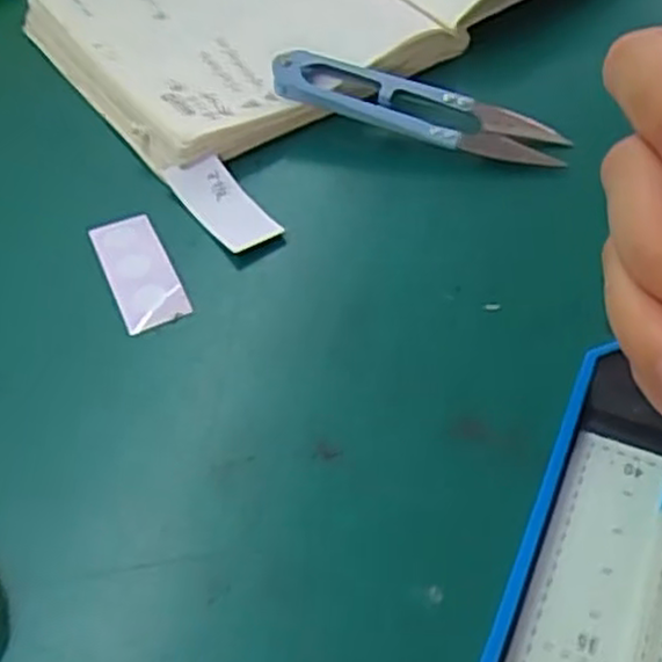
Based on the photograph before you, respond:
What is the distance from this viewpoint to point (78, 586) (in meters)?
0.198

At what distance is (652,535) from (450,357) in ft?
0.234

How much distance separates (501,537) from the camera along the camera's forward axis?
0.641 ft

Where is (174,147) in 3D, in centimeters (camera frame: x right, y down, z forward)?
(-5.1, -6.0, 27.8)

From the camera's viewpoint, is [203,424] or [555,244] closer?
[203,424]

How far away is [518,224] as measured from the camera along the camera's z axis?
26.0cm

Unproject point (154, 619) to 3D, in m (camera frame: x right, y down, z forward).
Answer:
(-0.038, 0.062, 0.193)

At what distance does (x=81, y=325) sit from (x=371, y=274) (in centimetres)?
8.5

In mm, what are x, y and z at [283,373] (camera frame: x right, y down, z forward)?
(-13, 11, 233)

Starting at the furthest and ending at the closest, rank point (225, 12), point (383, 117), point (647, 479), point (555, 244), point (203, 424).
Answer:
point (225, 12) > point (383, 117) > point (555, 244) > point (203, 424) > point (647, 479)

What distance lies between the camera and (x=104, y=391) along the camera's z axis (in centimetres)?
23.1

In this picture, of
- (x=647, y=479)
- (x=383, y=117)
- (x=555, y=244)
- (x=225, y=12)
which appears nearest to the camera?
(x=647, y=479)

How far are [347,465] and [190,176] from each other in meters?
0.118

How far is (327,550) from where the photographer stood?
0.199 meters

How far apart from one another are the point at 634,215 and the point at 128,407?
0.137 metres

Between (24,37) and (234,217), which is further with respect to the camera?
(24,37)

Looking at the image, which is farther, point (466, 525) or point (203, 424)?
point (203, 424)

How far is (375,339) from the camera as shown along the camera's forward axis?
9.42 inches

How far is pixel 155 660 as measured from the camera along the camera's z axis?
187mm

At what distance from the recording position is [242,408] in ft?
0.740

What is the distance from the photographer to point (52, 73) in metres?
0.330

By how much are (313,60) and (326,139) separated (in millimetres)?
28

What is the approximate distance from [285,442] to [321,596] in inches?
1.63
